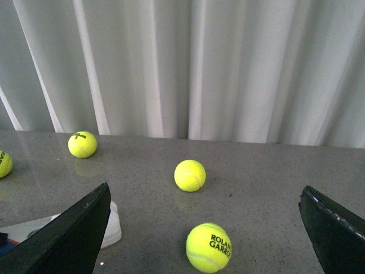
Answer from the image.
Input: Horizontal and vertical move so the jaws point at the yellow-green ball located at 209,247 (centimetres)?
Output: 2.8 cm to the right; 21.7 cm down
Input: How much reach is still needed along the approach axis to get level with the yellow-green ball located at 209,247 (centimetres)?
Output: 12.2 cm
